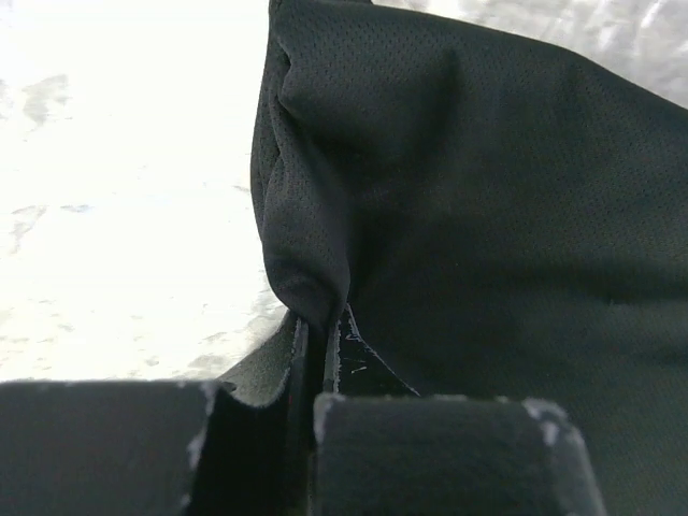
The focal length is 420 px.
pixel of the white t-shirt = Can't see any white t-shirt
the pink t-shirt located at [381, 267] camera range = Pink t-shirt not visible
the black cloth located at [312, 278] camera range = 13 cm
